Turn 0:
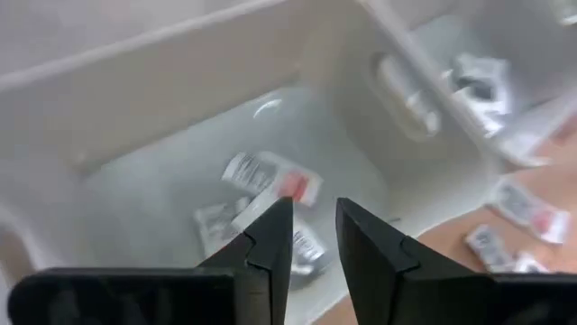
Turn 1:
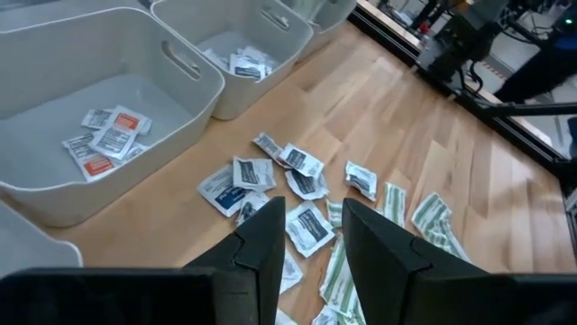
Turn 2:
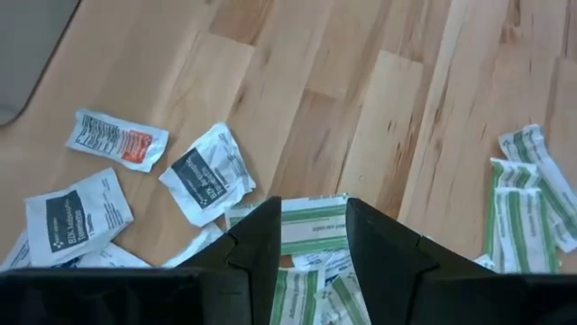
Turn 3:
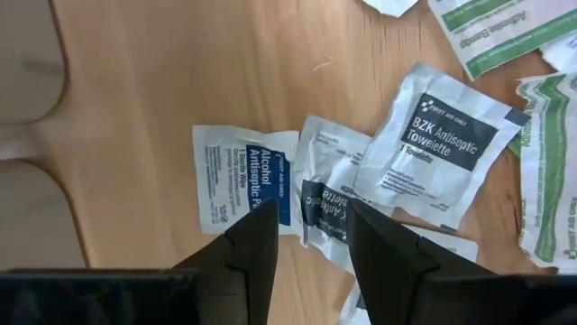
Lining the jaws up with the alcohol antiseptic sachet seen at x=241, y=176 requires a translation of thirty-one millimetres to the left and eight millimetres up.
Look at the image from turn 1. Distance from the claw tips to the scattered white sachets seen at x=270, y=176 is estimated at two hundred forty-two millimetres.
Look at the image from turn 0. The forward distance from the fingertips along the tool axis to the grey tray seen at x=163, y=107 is sixty-five millimetres.
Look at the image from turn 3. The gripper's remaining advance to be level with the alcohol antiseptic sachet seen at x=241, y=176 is nineteen millimetres.
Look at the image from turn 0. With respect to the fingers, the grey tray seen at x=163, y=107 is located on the left.
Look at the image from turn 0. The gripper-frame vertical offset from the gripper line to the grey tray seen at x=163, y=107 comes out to thirty millimetres up.
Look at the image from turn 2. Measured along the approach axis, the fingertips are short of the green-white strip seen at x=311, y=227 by sixty-nine millimetres.
